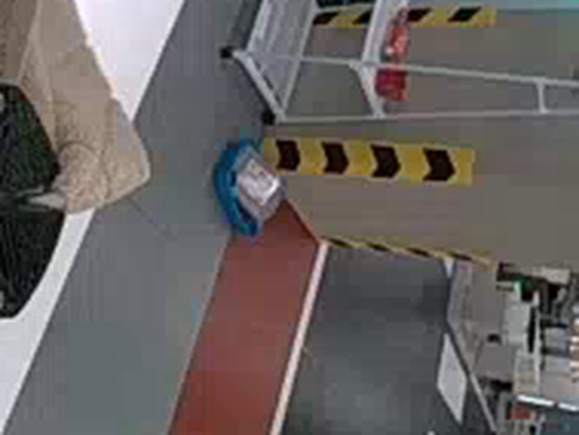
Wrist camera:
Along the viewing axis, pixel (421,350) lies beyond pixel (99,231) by 3.94 meters.
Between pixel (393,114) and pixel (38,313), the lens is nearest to pixel (38,313).
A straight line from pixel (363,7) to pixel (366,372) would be 2.43 meters long.
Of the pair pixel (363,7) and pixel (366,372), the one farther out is pixel (366,372).
